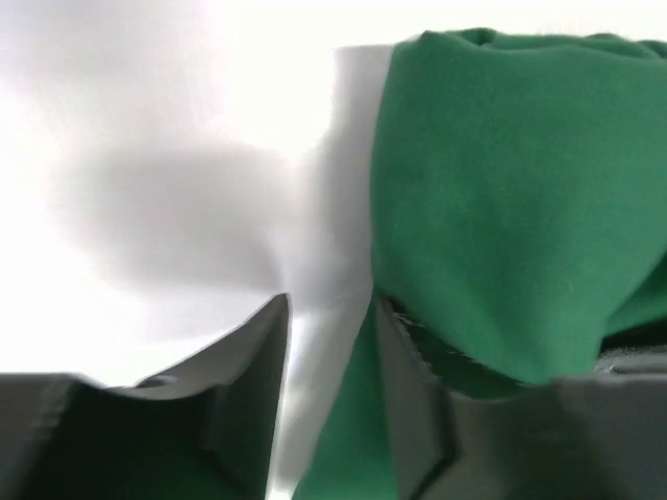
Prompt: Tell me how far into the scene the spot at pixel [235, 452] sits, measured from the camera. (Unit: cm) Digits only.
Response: 7.3

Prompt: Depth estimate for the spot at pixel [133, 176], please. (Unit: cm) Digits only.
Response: 12.9

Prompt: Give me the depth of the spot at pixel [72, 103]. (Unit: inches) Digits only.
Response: 4.6

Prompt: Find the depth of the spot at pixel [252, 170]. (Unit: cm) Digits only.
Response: 13.6

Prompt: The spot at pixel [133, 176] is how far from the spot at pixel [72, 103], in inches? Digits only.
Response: 1.0

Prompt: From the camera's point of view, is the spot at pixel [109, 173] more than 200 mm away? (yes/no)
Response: no

